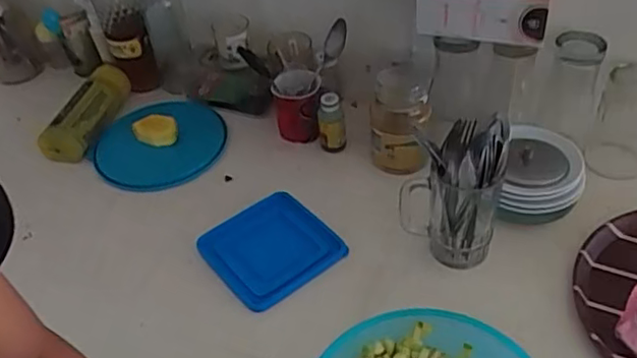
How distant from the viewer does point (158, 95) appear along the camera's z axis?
1001mm

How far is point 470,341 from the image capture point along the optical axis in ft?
1.80

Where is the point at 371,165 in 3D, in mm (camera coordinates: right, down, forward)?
(72, -19, 847)

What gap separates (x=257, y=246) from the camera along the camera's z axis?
29.33 inches

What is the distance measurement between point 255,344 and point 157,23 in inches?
20.42

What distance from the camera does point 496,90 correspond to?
2.641 ft

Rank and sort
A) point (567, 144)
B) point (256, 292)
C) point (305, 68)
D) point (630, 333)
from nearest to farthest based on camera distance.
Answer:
point (630, 333) → point (256, 292) → point (567, 144) → point (305, 68)

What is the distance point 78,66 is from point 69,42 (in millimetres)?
47

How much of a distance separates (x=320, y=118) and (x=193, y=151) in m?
0.20

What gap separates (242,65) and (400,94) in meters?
0.25

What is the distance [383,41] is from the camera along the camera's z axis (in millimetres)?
839

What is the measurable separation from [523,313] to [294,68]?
0.45 metres

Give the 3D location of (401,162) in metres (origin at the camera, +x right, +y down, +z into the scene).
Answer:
(0.108, -0.022, 0.815)

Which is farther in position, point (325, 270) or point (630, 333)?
point (325, 270)

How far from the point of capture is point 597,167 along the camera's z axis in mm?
838

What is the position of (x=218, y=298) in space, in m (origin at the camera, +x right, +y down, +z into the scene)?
(-0.116, 0.139, 0.727)

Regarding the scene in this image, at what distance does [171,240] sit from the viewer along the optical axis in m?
0.80

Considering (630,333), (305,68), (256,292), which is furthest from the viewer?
(305,68)

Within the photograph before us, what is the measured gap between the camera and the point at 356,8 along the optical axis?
0.82 metres

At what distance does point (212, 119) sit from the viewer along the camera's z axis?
0.94 metres

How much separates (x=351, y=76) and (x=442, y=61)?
0.506ft

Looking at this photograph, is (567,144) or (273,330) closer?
(273,330)
